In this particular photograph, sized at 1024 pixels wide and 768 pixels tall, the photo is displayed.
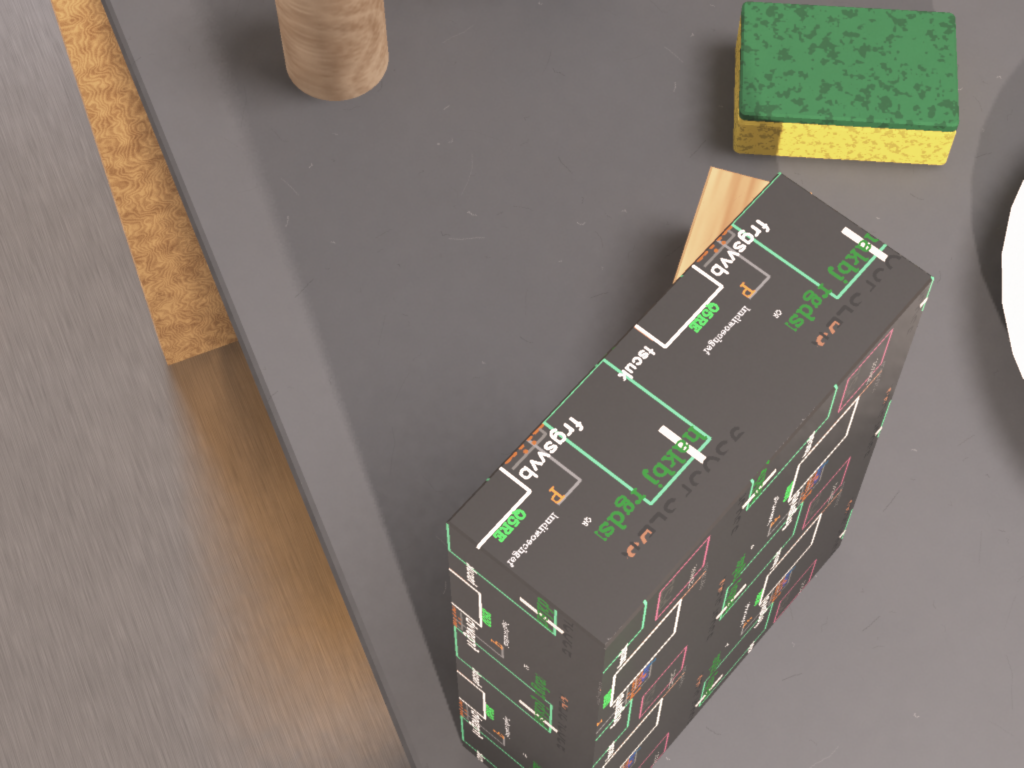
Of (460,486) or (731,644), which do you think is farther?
(460,486)

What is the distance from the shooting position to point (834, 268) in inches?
24.52

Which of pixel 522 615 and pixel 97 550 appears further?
pixel 97 550

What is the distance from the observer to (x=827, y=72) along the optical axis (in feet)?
2.857

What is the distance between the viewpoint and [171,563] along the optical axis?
1.624 m

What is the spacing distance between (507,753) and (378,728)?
85.0 cm

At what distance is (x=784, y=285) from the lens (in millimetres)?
620

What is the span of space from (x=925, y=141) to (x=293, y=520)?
0.872 meters

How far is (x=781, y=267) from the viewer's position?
0.623 m

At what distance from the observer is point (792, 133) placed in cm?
87.1

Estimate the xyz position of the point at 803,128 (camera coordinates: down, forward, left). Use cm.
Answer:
(-10.7, 86.8, -12.3)

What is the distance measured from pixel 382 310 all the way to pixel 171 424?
85.9 cm

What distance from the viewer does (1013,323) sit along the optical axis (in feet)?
2.696

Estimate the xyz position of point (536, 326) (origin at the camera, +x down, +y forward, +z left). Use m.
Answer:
(-0.024, 0.850, -0.010)

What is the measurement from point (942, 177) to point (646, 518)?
14.02 inches

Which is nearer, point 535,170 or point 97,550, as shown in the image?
point 535,170

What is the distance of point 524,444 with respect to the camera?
59.6 centimetres
